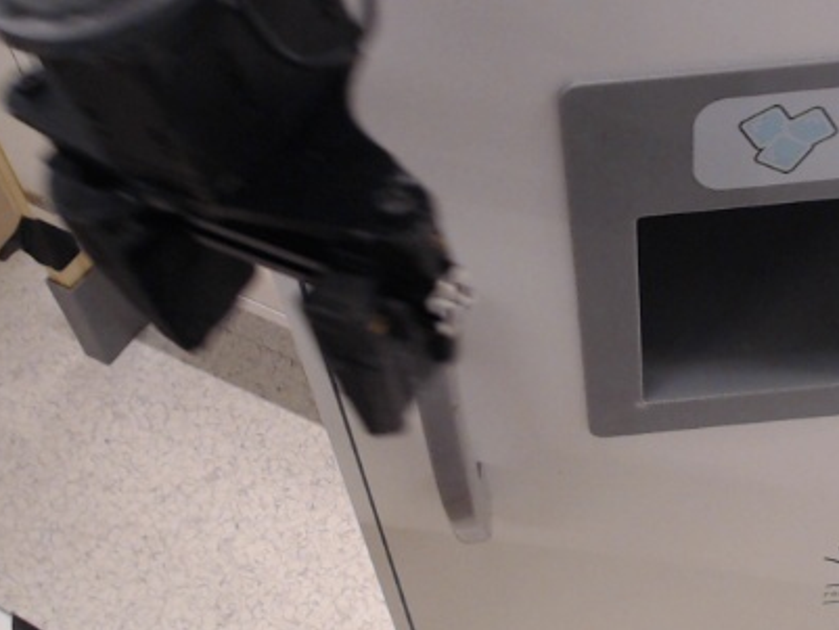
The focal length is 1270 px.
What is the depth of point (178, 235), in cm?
27.7
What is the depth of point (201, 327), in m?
0.291
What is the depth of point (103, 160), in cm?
23.4
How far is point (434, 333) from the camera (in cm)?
27.0
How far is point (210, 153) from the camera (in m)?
0.221
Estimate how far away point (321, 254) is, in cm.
23.6
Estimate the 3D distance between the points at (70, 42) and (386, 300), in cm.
7.1
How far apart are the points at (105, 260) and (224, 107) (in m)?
0.065
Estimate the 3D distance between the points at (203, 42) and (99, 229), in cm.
6.4
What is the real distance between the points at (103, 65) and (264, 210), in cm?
3.6
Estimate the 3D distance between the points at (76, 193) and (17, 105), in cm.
2.0
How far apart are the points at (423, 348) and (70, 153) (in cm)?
8.1
